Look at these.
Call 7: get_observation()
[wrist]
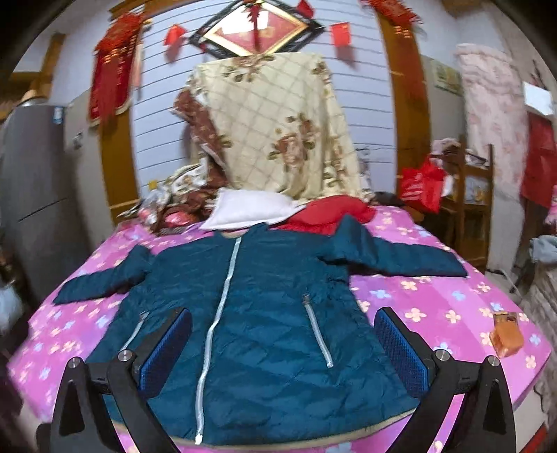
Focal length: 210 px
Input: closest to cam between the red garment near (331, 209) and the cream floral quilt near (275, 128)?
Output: the red garment
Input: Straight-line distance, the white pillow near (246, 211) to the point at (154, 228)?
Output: 21.4 inches
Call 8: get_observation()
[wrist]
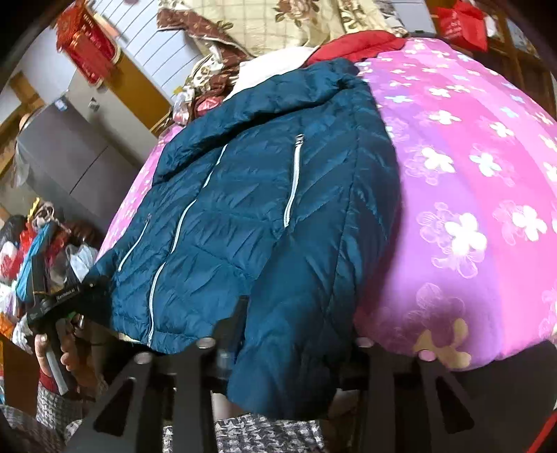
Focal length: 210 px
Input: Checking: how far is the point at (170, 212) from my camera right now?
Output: 12.3 inches
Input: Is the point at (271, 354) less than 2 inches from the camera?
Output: no
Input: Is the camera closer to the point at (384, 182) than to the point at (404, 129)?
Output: yes
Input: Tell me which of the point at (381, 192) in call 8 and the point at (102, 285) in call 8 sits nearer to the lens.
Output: the point at (381, 192) in call 8
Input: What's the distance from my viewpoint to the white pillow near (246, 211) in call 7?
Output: 35.6 inches
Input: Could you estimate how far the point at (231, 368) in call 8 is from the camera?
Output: 2.9 inches
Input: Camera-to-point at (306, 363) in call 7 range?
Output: 11.4 inches
